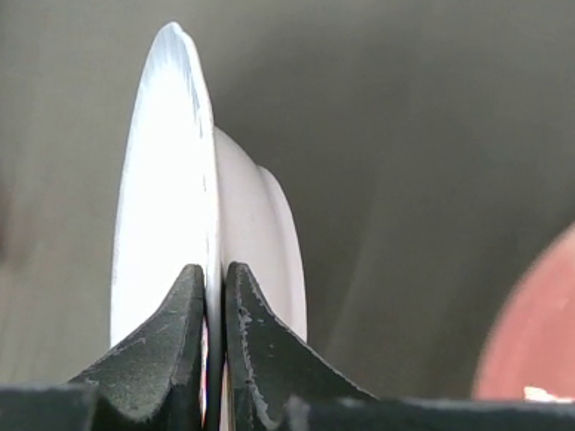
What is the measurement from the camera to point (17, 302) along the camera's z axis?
0.368 m

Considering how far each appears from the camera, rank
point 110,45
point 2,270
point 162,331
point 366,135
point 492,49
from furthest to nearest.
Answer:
point 2,270 > point 110,45 > point 366,135 > point 492,49 > point 162,331

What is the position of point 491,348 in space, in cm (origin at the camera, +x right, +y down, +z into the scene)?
(6.8, 4.5, 20.3)

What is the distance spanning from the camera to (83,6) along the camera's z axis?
336mm

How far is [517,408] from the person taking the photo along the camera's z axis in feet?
0.117

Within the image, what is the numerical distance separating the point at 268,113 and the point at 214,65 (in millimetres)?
42

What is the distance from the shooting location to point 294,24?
258 mm

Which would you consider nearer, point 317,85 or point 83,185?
point 317,85

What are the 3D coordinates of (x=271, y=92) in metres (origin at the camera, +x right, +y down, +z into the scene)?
(-0.007, -0.056, 0.265)

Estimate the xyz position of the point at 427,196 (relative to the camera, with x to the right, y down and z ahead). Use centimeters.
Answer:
(5.3, -0.8, 22.7)

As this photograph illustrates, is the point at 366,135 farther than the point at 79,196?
No

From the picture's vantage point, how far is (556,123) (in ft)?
0.670

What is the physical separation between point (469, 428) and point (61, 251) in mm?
343

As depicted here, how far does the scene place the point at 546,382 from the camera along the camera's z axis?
7.87 inches

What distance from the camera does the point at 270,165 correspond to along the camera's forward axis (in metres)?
0.264

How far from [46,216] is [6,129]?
0.250 feet

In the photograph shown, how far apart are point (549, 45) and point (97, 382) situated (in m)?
0.191

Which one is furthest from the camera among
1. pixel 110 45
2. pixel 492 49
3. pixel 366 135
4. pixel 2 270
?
pixel 2 270

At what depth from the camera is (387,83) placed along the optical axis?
9.27 inches

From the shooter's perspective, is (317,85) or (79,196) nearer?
(317,85)

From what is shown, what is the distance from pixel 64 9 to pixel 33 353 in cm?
21.8

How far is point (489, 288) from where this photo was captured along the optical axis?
0.708 feet

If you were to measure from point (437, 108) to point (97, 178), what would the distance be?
19.6 cm
